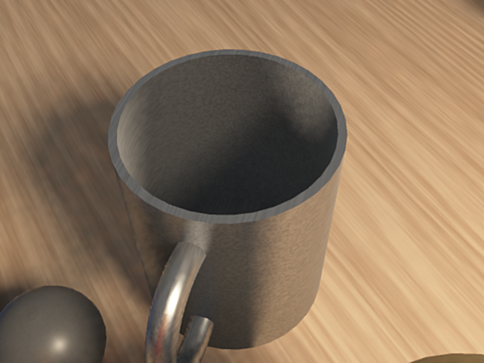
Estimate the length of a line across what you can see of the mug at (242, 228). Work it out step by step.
Actual size ≈ 12.1 cm
Opposite edges: (213, 51), (262, 344)
Size in the image = √((262 - 213)² + (344 - 51)²) = 297 px
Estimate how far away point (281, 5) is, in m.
0.39
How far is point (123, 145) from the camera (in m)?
0.20
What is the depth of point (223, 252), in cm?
18.2
